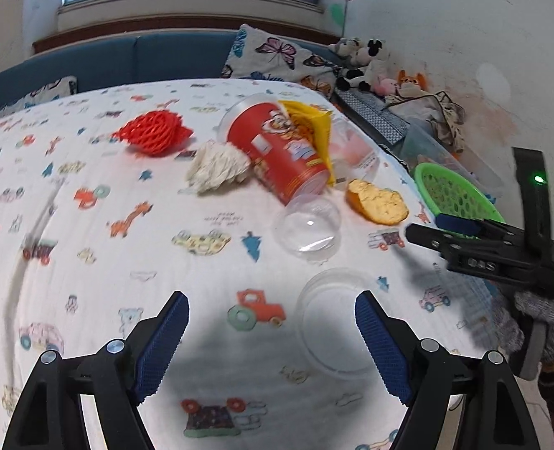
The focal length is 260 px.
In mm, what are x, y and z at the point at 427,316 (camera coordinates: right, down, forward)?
(152, 91, 216)

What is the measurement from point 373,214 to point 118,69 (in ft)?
4.24

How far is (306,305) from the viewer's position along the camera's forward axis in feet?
0.66

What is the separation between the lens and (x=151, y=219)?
0.739 feet

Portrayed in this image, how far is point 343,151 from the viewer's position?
1.001 ft

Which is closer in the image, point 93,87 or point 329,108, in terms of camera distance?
point 329,108

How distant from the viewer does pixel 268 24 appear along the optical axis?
1.25 metres

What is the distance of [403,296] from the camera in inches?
8.95

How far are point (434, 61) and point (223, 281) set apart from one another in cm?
138.8

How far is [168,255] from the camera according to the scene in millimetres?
204

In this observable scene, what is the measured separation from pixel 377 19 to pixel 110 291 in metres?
1.78

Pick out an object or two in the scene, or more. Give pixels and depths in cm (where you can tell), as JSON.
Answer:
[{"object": "white crumpled tissue", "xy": [218, 169], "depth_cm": 23.8}, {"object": "tipped red cup", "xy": [279, 151], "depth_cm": 24.2}, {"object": "clear dome lid", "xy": [308, 226]}, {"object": "yellow wrapper", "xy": [310, 126], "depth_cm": 25.7}, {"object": "red foam net", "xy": [153, 137]}, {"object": "clear storage box", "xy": [437, 147]}]

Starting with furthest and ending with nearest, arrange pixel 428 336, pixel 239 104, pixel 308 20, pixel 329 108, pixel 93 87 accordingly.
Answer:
pixel 308 20 > pixel 93 87 > pixel 329 108 > pixel 239 104 > pixel 428 336

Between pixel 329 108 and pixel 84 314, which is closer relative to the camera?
pixel 84 314

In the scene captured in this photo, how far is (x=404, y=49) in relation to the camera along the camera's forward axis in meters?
1.04

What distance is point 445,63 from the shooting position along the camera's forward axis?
0.86 meters

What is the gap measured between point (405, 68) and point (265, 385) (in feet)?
4.95

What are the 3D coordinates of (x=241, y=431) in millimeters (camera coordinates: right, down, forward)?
(-22, 134, 126)
